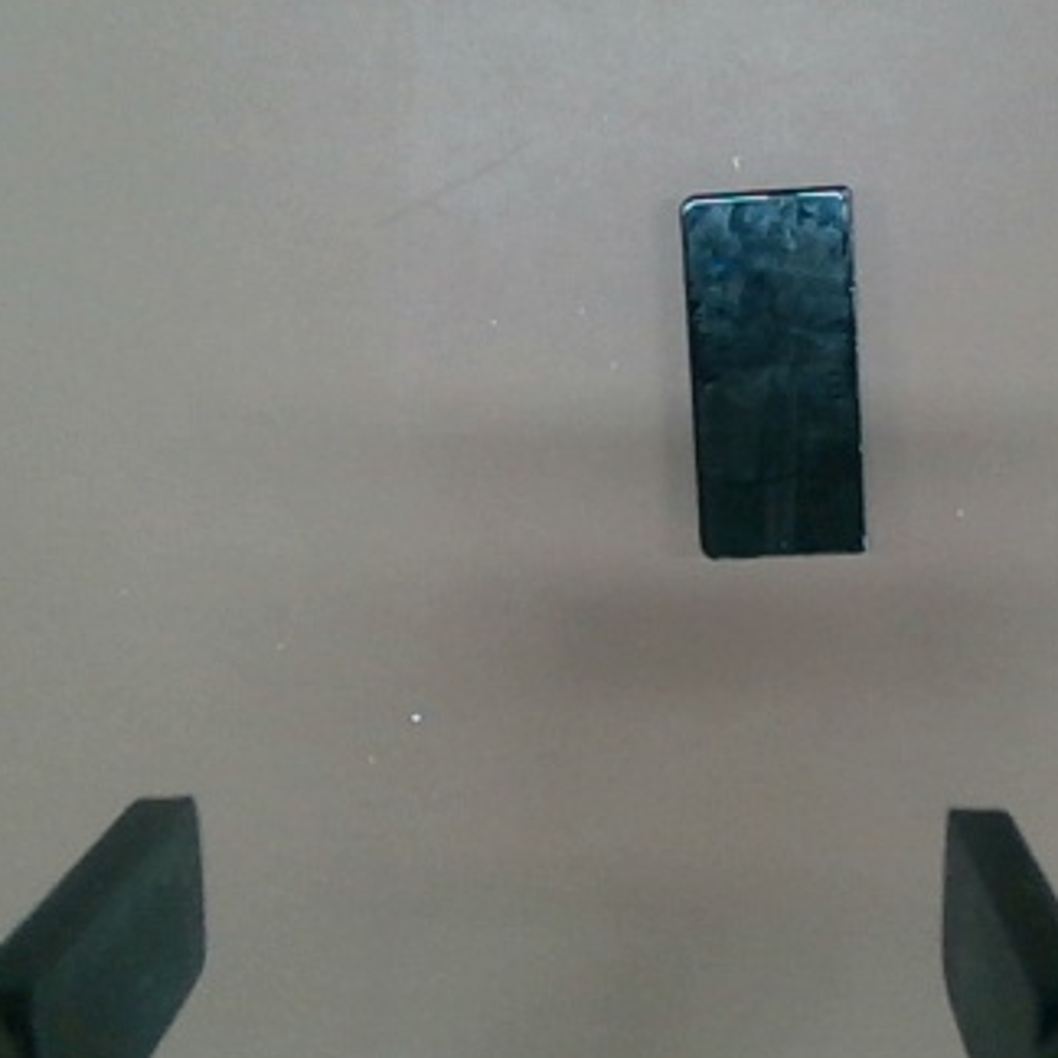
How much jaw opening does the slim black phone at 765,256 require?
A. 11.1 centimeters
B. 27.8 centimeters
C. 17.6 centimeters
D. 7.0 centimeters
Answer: D
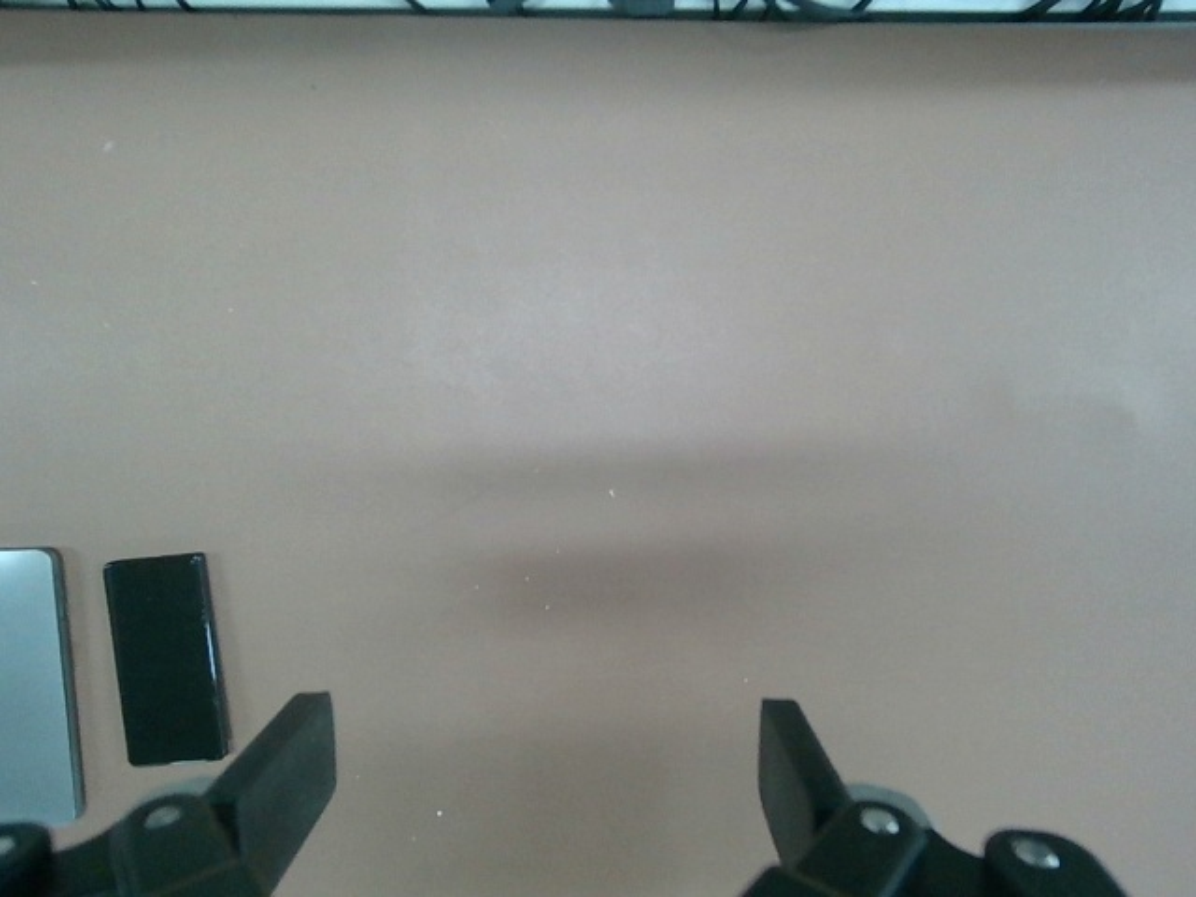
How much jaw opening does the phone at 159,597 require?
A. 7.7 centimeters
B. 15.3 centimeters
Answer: A
